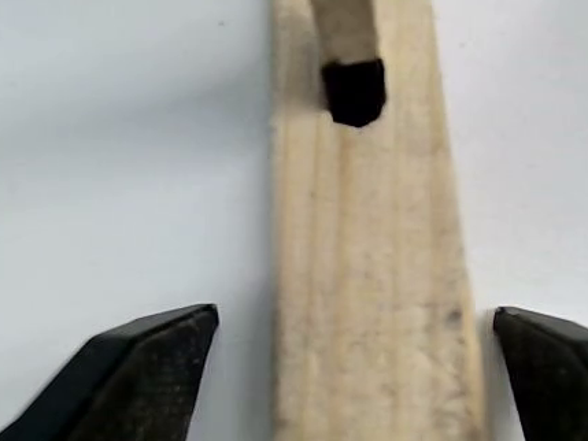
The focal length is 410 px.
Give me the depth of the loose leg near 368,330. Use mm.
I'd estimate 77 mm.
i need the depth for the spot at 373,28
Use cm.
Maybe 8 cm.
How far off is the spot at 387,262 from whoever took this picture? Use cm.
8 cm, roughly.
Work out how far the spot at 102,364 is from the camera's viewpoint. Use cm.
I'd estimate 6 cm.
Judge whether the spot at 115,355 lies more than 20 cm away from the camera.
no
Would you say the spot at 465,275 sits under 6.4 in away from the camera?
yes
